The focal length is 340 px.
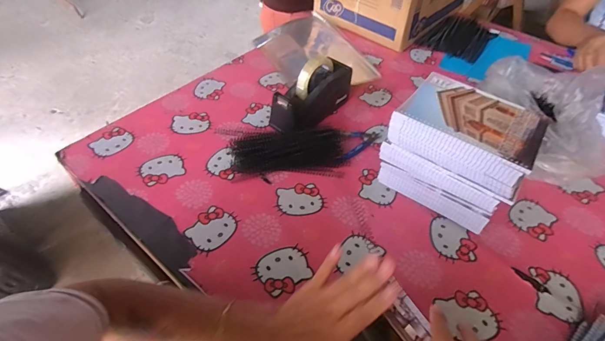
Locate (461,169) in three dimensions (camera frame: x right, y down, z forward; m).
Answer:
(0.242, -0.002, 0.516)

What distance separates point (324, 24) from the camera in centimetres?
112.5

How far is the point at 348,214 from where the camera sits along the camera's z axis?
60.8 centimetres

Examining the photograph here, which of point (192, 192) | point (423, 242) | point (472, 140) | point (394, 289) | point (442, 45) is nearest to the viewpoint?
point (394, 289)

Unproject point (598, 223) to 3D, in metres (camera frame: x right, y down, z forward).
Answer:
(0.540, 0.096, 0.617)

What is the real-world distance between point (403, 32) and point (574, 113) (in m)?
0.489

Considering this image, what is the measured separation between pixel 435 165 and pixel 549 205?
0.280 m

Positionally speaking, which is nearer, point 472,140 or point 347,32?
point 472,140

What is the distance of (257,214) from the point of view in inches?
23.70

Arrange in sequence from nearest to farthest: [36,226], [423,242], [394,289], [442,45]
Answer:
[394,289] → [423,242] → [442,45] → [36,226]

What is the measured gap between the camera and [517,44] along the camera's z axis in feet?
3.484

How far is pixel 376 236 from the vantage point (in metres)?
0.579

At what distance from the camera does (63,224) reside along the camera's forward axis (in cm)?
158.6

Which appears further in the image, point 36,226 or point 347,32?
point 36,226

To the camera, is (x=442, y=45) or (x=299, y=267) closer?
(x=299, y=267)

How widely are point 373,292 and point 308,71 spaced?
1.608 feet

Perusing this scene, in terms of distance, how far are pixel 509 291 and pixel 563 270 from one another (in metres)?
0.112

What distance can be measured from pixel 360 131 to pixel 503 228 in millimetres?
336

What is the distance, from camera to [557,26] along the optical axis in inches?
40.39

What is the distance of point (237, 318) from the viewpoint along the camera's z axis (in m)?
0.402

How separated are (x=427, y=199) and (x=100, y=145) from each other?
26.04 inches

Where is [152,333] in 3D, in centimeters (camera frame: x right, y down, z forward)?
(-17.2, 18.7, 38.7)

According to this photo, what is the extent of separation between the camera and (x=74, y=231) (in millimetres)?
1582
